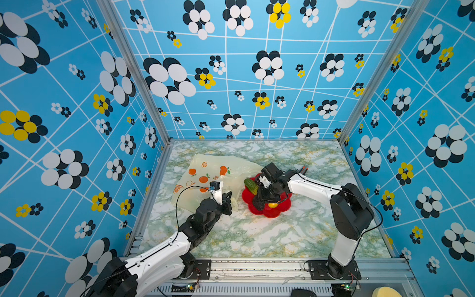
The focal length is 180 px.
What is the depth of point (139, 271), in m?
0.445
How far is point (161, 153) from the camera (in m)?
1.217
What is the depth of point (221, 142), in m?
1.225
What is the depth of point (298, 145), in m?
1.203
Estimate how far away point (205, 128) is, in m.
1.208
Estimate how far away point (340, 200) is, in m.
0.487
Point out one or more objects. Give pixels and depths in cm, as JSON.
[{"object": "green yellow mango", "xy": [250, 185], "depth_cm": 92.4}, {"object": "translucent cream plastic bag", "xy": [195, 173], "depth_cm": 99.7}, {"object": "aluminium front rail", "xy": [212, 273], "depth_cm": 75.4}]
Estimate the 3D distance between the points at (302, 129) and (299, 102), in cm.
21.2
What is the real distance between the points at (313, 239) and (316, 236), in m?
0.020
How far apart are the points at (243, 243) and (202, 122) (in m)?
0.747
